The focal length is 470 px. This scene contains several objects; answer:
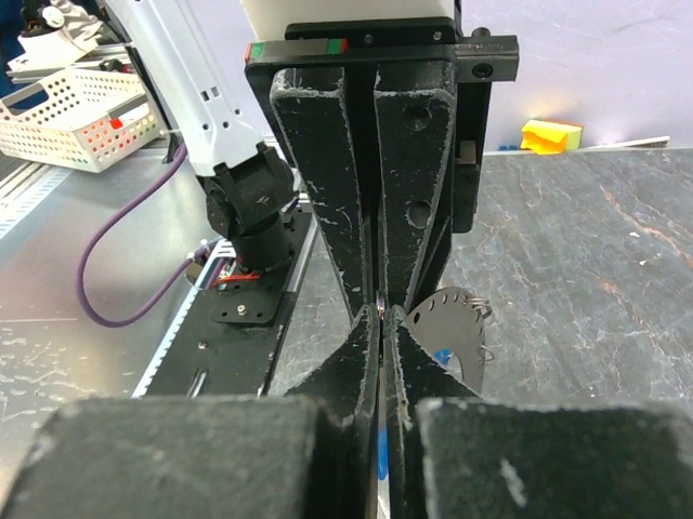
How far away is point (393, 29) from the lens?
0.423 feet

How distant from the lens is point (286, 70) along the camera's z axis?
13.3cm

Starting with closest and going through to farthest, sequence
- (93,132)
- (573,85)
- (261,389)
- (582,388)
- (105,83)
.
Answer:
(582,388)
(261,389)
(573,85)
(93,132)
(105,83)

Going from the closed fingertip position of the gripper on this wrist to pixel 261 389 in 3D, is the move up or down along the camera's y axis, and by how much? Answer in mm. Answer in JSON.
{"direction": "down", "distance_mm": 105}

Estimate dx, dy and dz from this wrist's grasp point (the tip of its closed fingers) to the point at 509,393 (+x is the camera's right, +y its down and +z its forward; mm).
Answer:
(132, 100, 250)

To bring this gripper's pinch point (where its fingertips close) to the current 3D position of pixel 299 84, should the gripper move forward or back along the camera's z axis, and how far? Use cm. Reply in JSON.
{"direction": "back", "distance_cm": 2.0}

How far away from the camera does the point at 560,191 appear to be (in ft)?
1.929

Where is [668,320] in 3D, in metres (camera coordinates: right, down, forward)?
(0.309, 0.059, 0.420)

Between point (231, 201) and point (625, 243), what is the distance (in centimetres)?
42.9

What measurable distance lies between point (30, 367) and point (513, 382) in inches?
19.30

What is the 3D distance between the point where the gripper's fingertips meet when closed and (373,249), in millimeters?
23

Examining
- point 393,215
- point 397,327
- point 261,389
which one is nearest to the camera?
point 397,327

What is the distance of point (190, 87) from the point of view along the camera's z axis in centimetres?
41.8

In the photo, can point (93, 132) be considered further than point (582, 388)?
Yes

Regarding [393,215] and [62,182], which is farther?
[62,182]

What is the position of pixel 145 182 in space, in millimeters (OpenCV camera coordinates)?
(-315, -123, 770)

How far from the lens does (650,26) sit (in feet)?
1.935

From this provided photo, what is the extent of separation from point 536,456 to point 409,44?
0.412 ft

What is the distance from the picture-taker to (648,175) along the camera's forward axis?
58.3 centimetres

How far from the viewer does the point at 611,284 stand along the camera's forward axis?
46.4 centimetres

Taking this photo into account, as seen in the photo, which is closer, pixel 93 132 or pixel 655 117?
pixel 655 117

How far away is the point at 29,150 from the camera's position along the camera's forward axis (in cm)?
86.7

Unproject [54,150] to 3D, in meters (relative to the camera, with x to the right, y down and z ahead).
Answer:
(-0.485, -0.182, 0.824)

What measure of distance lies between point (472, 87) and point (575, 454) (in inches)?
5.60

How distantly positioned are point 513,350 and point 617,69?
0.474m

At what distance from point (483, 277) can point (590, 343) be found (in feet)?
0.424

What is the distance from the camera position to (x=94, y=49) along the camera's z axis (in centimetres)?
120.3
